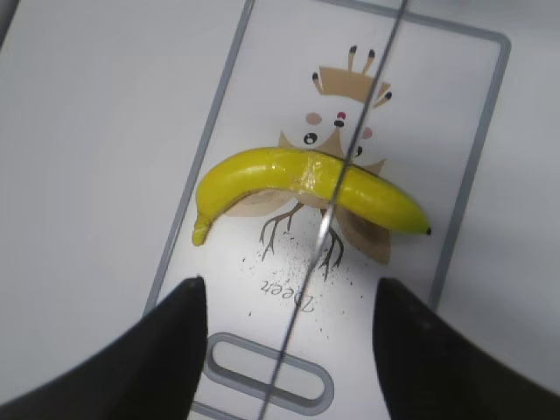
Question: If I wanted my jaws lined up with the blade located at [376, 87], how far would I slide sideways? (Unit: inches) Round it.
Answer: 3 inches right

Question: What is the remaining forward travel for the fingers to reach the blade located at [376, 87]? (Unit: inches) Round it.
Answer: 10 inches

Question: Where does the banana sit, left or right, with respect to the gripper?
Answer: right

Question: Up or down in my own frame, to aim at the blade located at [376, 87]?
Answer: up

